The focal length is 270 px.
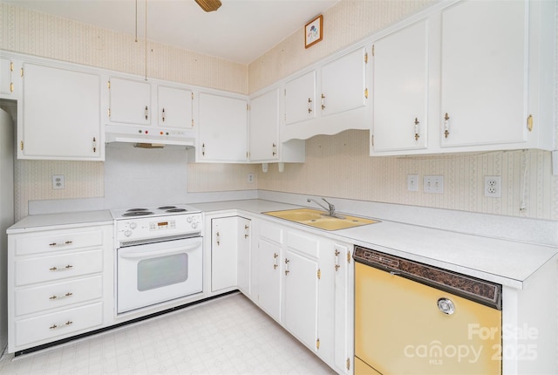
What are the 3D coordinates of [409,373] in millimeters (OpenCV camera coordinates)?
(616, 879, 1264)

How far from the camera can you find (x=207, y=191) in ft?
10.9

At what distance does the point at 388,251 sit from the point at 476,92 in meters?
0.89

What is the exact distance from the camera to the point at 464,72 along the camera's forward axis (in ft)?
4.43

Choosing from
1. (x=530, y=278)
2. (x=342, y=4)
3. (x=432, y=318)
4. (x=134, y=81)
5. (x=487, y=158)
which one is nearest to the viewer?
(x=530, y=278)

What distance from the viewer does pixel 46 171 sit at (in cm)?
241

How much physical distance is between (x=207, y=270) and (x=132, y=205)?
3.46 ft

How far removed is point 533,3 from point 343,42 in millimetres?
1140

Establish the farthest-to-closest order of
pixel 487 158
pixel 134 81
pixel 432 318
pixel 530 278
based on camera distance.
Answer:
pixel 134 81, pixel 487 158, pixel 432 318, pixel 530 278

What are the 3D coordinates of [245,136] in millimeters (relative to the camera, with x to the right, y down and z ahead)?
(-411, -624, 3273)

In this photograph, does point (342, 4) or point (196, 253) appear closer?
point (342, 4)

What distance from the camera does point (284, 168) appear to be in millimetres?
3199

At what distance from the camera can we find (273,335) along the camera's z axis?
2.20 metres

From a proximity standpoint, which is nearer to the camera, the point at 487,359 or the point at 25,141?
the point at 487,359

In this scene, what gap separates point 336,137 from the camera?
249 cm

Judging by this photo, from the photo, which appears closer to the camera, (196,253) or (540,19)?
(540,19)

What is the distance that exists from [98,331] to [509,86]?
3.19 m

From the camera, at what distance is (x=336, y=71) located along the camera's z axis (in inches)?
80.7

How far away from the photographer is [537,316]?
3.66 feet

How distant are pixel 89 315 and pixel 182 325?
0.72 meters

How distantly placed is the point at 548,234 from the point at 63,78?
3.47 m

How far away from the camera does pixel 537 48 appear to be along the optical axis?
3.76 ft

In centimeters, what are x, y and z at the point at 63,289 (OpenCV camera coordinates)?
(-163, 77, 203)
